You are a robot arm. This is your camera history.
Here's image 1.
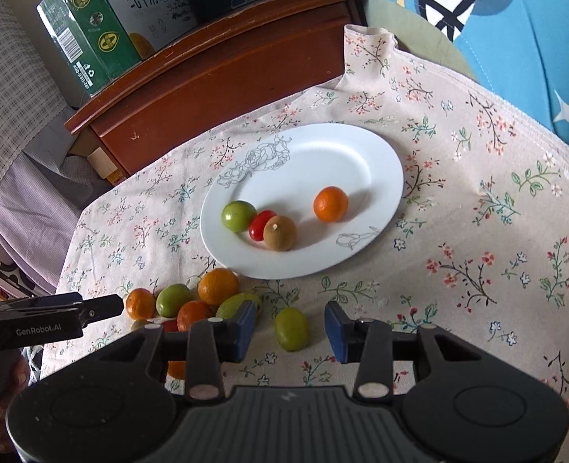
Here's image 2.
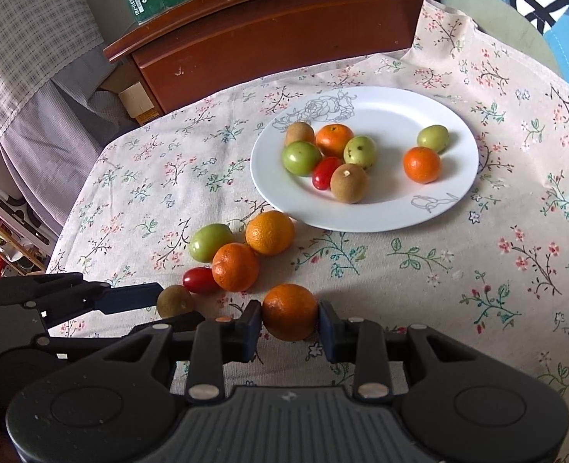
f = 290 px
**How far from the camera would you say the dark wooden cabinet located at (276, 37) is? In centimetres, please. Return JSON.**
{"result_cm": 32.6}

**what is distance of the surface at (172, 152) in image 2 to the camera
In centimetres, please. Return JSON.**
{"result_cm": 34.5}

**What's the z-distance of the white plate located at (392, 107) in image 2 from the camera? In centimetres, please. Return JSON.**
{"result_cm": 26.6}

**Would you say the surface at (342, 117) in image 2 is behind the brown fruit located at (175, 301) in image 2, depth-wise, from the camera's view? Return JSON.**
{"result": true}

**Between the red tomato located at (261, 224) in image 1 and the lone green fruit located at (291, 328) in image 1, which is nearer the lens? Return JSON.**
{"result": "lone green fruit"}

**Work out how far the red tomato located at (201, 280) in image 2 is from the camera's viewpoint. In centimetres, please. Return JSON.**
{"result_cm": 19.4}

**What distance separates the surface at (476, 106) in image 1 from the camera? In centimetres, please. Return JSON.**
{"result_cm": 17.4}

